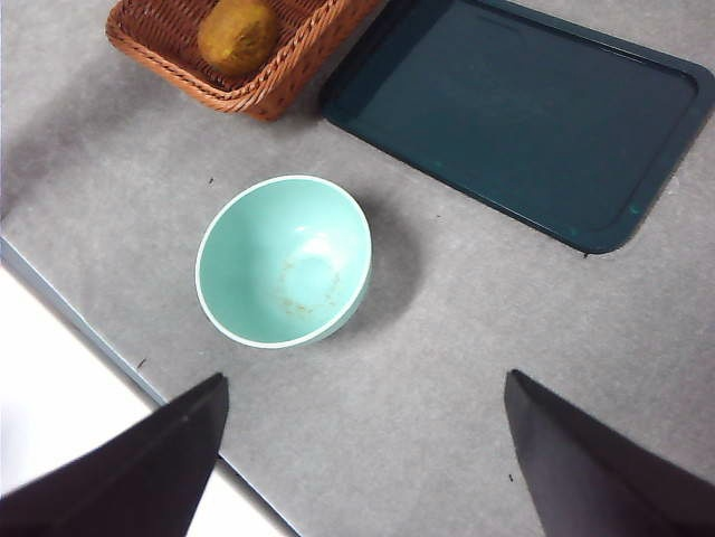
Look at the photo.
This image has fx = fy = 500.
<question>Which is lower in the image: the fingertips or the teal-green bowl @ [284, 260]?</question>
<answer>The fingertips.</answer>
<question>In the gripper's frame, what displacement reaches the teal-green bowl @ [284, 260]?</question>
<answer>62 mm to the left, 59 mm down and 249 mm forward.</answer>
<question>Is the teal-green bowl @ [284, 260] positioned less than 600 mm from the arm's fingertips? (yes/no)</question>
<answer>Yes.</answer>
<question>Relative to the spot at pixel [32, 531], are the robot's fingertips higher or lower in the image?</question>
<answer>Higher.</answer>
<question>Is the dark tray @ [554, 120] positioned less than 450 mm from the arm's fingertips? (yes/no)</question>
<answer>Yes.</answer>
